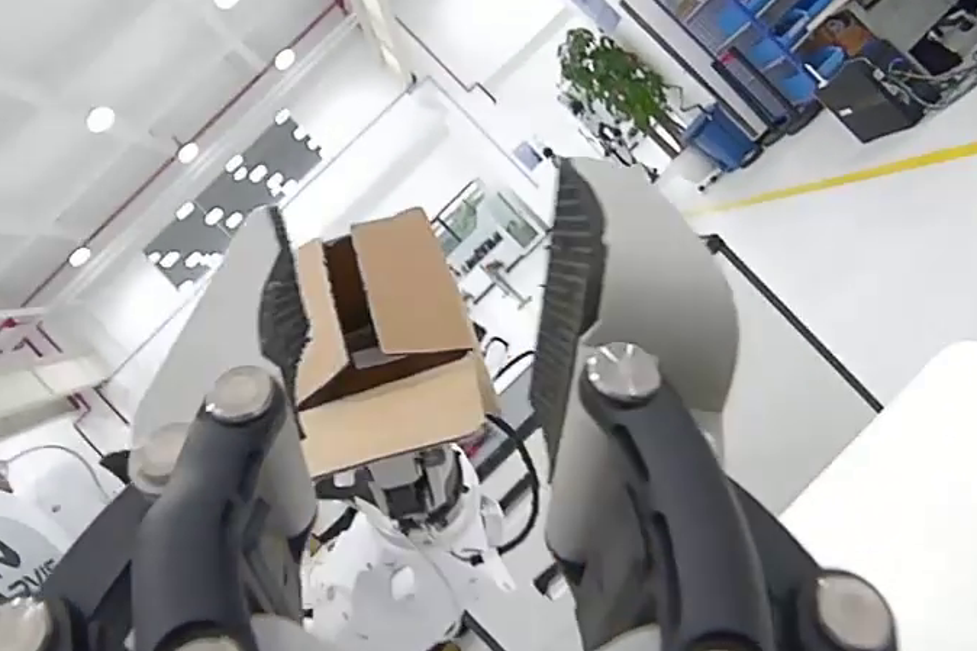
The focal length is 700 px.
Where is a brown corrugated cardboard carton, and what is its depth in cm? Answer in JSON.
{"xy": [395, 374], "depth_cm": 28.1}
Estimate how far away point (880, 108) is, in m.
3.687
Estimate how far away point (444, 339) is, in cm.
28.1
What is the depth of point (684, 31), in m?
5.048
